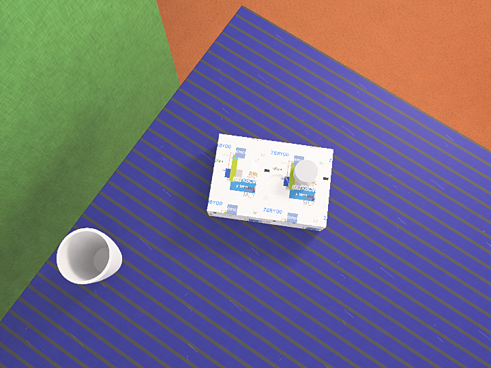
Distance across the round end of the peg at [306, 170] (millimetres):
38
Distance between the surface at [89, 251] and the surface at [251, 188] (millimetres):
289
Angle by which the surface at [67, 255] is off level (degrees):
85
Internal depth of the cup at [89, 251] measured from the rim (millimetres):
106
